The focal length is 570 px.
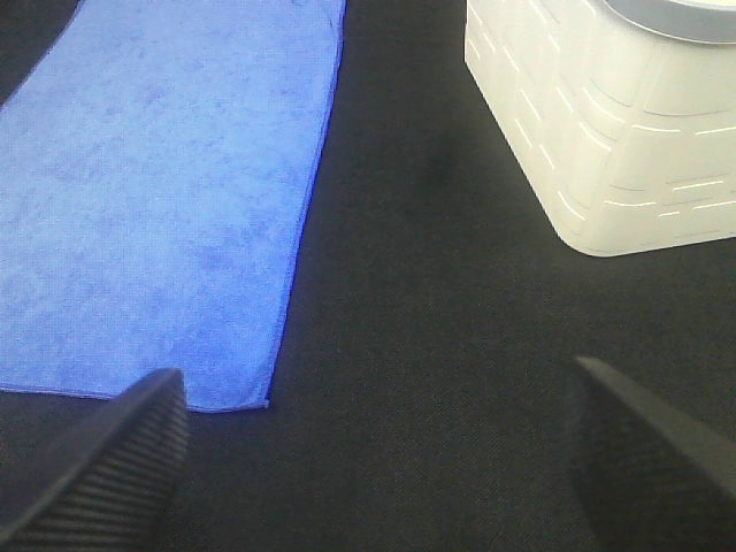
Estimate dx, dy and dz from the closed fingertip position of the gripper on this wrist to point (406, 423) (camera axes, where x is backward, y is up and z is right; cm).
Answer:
(-24.3, -7.4, 2.4)

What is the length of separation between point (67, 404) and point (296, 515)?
0.169 meters

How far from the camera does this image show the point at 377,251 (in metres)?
0.450

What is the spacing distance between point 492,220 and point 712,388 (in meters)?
0.190

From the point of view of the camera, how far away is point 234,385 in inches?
15.05

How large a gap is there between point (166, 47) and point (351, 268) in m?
0.365

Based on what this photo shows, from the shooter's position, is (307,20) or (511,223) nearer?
(511,223)

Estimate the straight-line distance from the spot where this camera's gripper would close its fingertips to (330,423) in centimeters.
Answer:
25.6

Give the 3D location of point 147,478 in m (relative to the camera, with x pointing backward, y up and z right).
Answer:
(-0.100, -0.038, -0.038)

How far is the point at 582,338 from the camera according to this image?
0.398 m

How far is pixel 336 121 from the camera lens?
0.548 m

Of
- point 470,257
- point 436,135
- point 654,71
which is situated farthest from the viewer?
point 436,135

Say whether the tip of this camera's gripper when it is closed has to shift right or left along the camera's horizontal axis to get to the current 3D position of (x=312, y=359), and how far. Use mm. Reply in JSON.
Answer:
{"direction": "left", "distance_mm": 38}

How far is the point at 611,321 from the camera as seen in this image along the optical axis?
1.335 feet

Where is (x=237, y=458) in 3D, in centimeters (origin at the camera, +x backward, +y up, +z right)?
(-35.3, -12.3, -8.0)

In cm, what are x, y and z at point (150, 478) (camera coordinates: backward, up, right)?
(-10.1, -3.9, -3.8)

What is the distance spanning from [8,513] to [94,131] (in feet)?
1.774

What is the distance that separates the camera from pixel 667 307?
41.3 centimetres

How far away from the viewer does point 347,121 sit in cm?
54.8

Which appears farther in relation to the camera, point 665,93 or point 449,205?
point 449,205

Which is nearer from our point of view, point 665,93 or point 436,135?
point 665,93

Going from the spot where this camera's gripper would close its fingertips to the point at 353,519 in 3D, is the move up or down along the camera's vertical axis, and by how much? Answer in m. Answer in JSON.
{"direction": "down", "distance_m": 0.118}

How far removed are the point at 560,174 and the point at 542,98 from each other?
57 mm

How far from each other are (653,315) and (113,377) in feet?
1.228

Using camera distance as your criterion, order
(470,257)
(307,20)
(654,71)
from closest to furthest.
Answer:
1. (654,71)
2. (470,257)
3. (307,20)

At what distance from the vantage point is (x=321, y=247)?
1.488 ft

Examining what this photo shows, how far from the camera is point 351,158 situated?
517 millimetres
